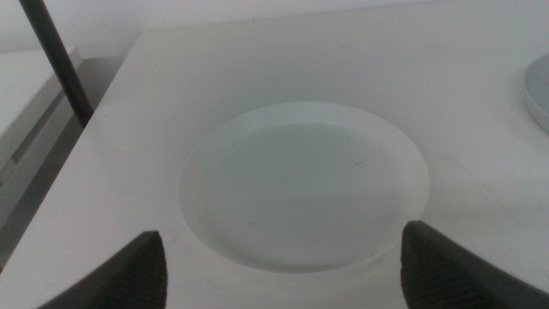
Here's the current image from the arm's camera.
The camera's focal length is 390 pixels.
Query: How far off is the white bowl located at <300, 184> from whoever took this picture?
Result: 30.7 cm
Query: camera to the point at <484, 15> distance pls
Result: 53.4 cm
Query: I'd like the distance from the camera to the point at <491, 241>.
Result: 24.9 cm
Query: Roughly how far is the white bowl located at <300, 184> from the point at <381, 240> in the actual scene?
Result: 7.8 cm
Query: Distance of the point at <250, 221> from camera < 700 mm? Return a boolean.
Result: True
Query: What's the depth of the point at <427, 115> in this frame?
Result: 36.6 cm
